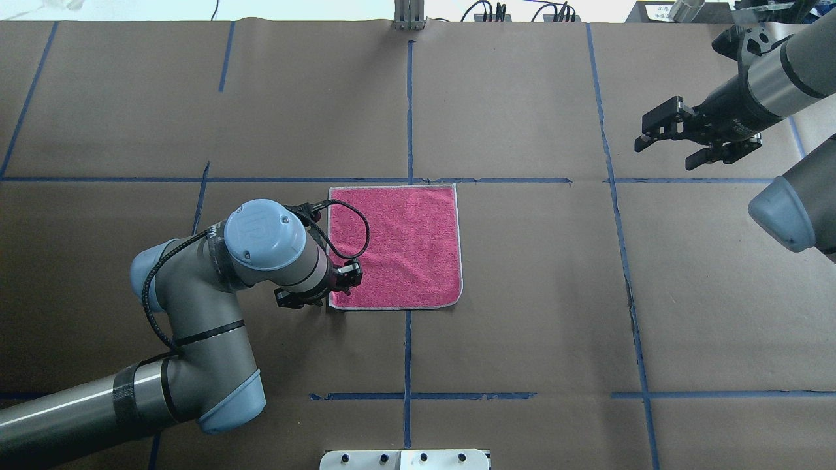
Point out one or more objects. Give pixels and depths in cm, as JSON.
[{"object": "metal cup", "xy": [682, 11], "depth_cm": 107.9}, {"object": "white mounting plate", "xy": [445, 459], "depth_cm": 71.0}, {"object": "aluminium frame post", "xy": [409, 15], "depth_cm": 99.2}, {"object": "dark box under cup", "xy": [674, 11], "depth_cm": 108.8}]
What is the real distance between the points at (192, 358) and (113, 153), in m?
0.625
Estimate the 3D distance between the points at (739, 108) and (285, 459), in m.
0.797
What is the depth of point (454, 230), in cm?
85.8
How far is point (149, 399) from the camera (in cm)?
47.9
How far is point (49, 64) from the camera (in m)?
0.983
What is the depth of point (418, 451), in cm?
71.4
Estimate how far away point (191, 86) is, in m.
0.974
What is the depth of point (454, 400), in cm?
75.6
